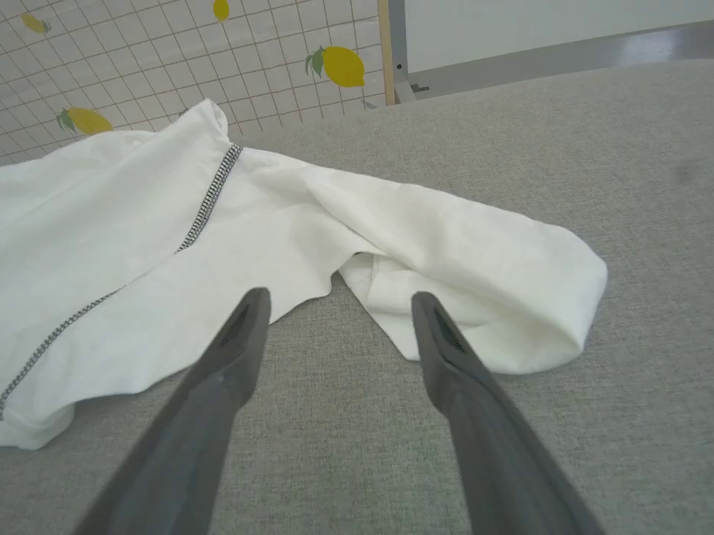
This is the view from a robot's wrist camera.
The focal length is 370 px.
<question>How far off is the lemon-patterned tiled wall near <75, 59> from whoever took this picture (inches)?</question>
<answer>Around 26.8 inches.</answer>
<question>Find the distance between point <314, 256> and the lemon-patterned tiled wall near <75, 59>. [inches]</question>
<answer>Around 32.7 inches.</answer>
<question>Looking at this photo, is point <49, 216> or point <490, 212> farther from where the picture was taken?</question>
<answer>Point <49, 216>.</answer>
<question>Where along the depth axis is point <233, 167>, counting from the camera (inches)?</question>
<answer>Around 9.7 inches.</answer>
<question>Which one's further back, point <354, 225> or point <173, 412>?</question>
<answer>Point <354, 225>.</answer>
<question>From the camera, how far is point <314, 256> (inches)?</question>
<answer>Around 8.4 inches.</answer>
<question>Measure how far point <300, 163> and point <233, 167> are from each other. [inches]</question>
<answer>Around 1.9 inches.</answer>
